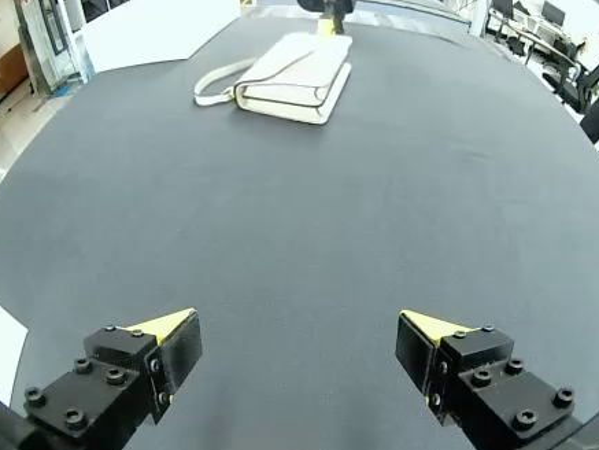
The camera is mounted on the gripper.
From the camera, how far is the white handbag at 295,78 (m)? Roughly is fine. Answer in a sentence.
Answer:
From where the picture was taken, the white handbag at 295,78 is about 0.37m away.
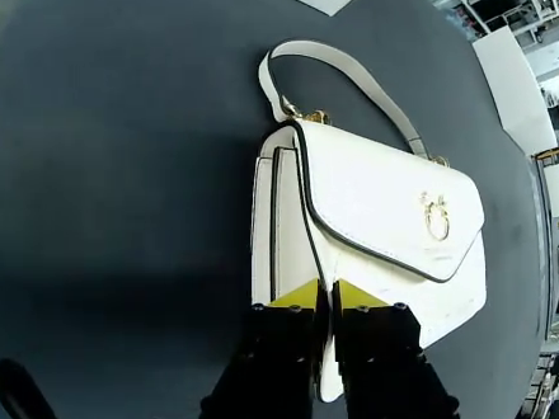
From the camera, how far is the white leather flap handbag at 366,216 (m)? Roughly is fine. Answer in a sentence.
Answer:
From where the picture was taken, the white leather flap handbag at 366,216 is about 0.12m away.
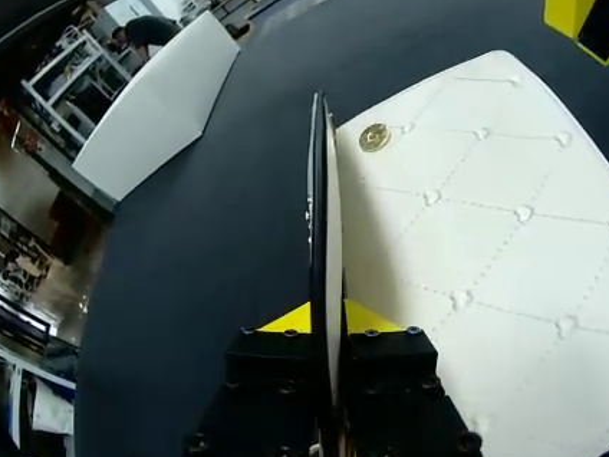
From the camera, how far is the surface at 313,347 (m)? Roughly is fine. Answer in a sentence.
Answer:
From where the picture was taken, the surface at 313,347 is about 0.09m away.
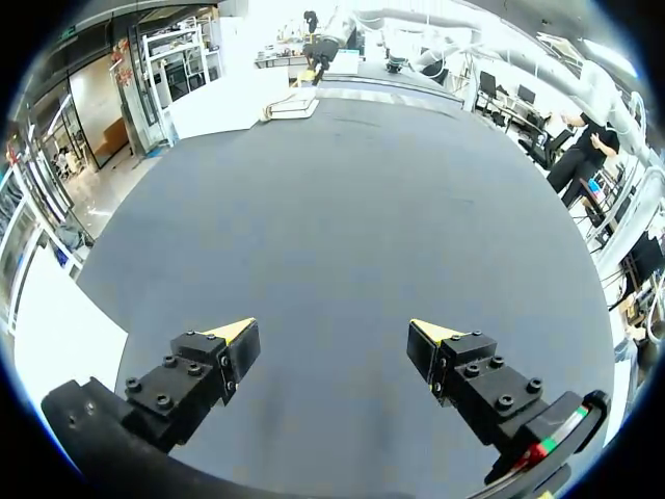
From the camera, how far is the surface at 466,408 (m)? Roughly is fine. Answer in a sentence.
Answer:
From where the picture was taken, the surface at 466,408 is about 0.05m away.
